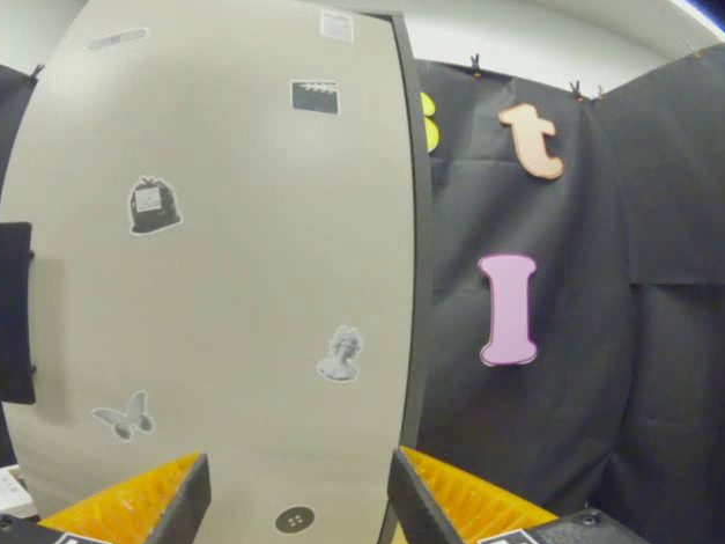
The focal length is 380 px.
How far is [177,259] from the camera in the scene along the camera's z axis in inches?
8.74

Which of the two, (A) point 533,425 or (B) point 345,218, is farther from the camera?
(A) point 533,425

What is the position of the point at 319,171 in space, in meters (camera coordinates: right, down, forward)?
(-0.030, -0.087, 0.274)

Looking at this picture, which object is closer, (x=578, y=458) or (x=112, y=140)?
(x=112, y=140)

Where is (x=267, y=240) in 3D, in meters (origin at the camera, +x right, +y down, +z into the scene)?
(-0.065, -0.026, 0.252)

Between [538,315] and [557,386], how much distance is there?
7.99 inches

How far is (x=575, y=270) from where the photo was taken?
2.753 feet

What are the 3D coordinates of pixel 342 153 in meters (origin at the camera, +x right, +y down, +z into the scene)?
(-0.012, -0.108, 0.285)

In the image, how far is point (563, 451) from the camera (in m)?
0.751

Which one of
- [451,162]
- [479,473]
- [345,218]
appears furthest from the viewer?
[451,162]

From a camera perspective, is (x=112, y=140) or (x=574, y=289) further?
(x=574, y=289)

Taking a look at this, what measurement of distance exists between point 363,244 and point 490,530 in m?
0.237

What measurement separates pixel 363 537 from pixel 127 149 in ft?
1.437

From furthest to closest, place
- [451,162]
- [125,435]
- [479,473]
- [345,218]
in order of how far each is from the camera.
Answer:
[451,162] → [479,473] → [345,218] → [125,435]

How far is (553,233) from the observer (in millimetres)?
857

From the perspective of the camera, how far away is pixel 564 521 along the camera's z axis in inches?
2.81

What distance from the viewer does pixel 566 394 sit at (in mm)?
780

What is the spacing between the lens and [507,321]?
0.813m

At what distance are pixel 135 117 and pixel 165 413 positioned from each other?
0.245 m

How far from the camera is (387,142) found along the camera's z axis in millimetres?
306

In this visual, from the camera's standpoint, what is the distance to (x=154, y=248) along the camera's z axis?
0.706 ft

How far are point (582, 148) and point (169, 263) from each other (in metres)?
1.134

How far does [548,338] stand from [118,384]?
871 millimetres
